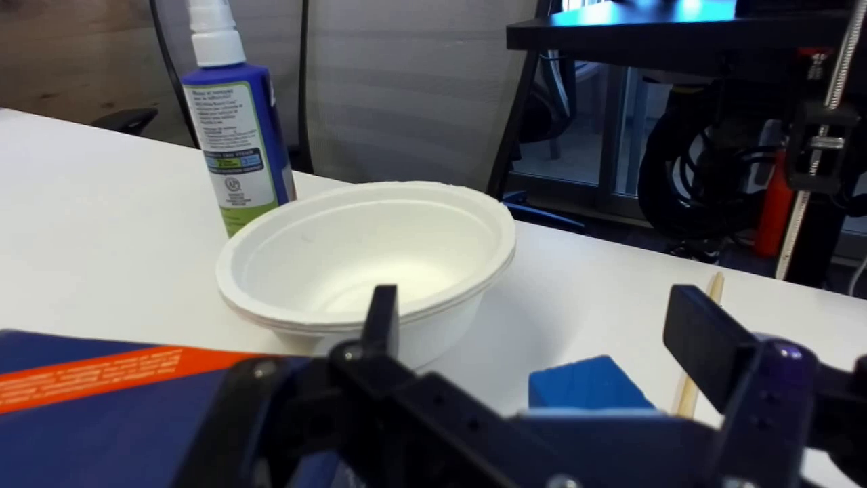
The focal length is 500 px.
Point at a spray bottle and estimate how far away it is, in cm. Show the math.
Location: (227, 89)
Endpoints: (193, 122), (274, 99)
Size in the image = sqrt((274 - 193)^2 + (122 - 99)^2) = 84 px
Real size: about 4.9 cm
Distance = focal length * real size / size in the image = 500 * 4.9 / 84 = 29.2 cm
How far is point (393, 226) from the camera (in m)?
0.32
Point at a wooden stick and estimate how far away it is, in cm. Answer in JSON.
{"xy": [691, 400], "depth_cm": 23.3}
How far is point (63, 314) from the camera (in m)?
0.34
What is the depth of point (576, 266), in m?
0.34
